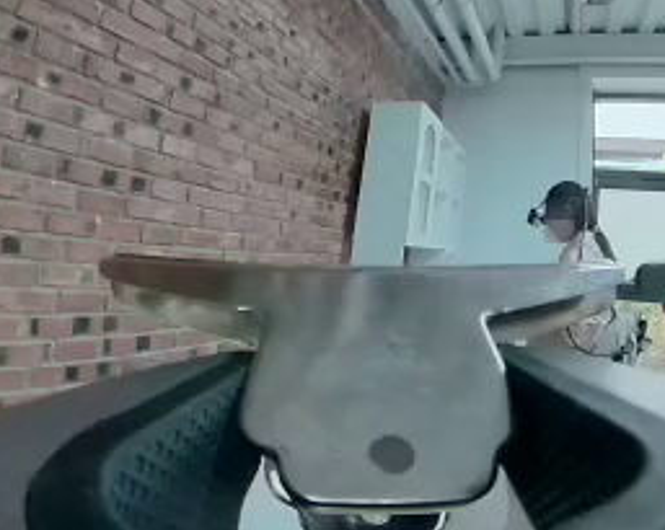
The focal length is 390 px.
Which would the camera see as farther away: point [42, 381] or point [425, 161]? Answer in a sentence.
I think point [425, 161].
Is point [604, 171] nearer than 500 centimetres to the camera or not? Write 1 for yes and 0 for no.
1
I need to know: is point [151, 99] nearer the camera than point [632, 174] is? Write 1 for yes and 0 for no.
1
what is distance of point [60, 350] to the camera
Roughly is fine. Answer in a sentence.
The camera is 84 centimetres from point [60, 350].
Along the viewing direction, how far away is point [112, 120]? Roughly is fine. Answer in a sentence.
The depth is 82 centimetres.
